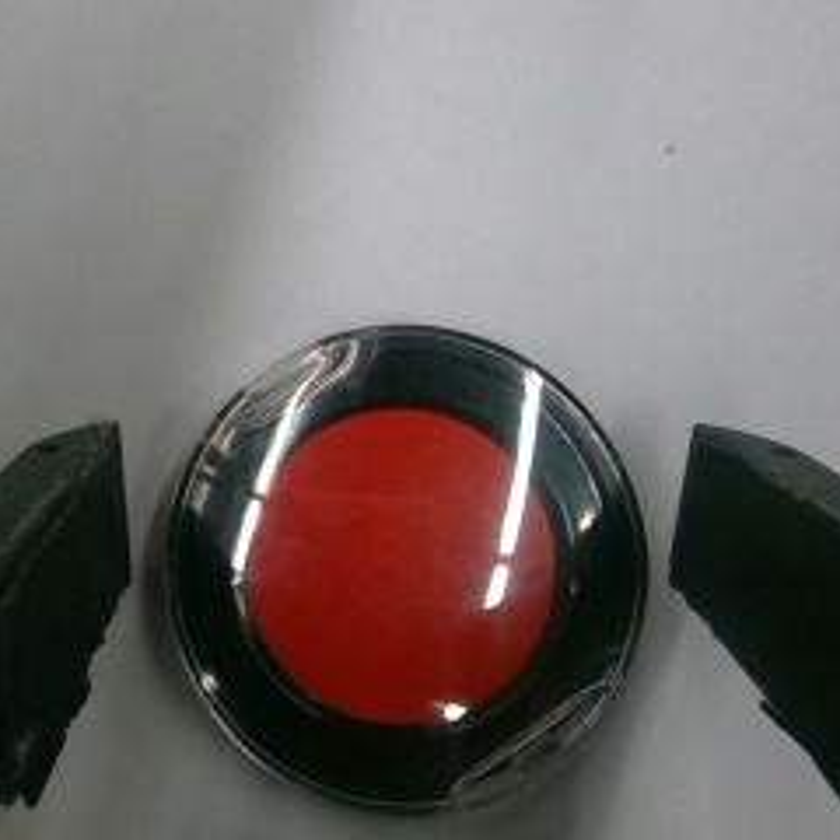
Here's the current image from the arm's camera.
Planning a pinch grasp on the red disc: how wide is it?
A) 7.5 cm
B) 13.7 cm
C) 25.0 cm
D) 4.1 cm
D
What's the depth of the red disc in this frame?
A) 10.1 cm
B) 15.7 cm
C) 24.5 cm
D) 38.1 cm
A
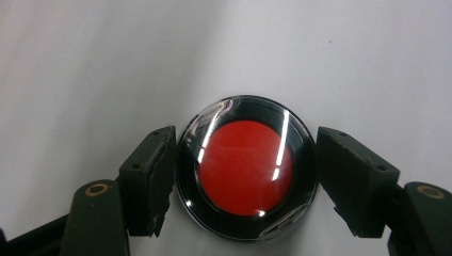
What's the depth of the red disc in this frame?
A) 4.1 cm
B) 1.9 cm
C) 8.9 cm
C
